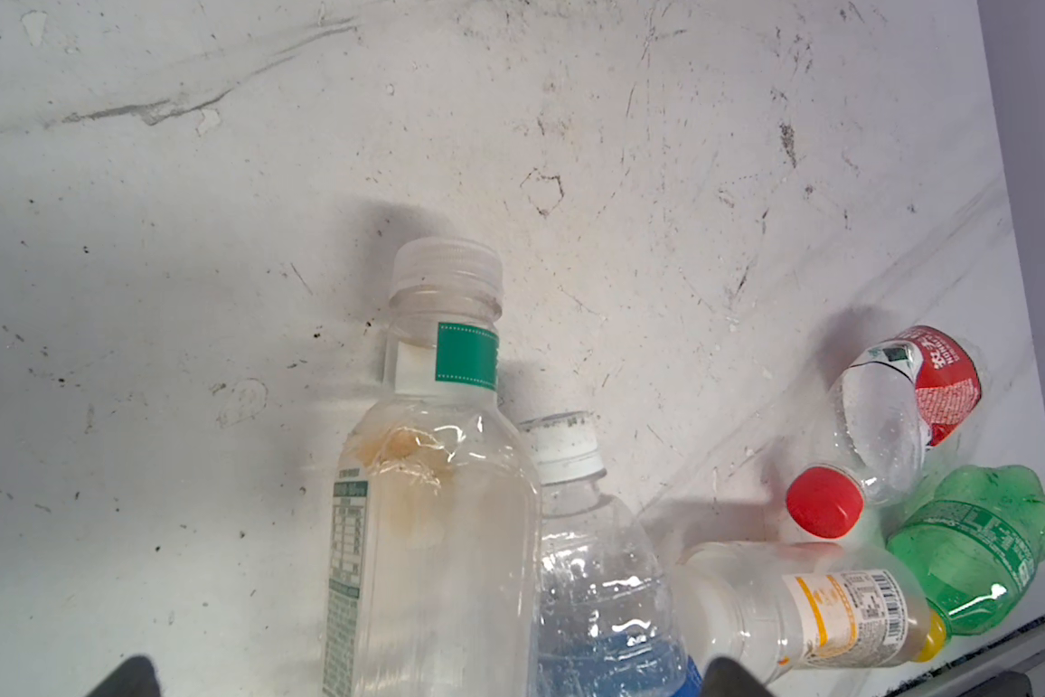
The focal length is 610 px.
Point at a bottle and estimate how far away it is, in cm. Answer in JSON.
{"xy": [430, 588], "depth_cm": 17.6}
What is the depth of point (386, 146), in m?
0.25
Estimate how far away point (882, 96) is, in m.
0.47
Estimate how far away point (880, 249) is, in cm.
43.7
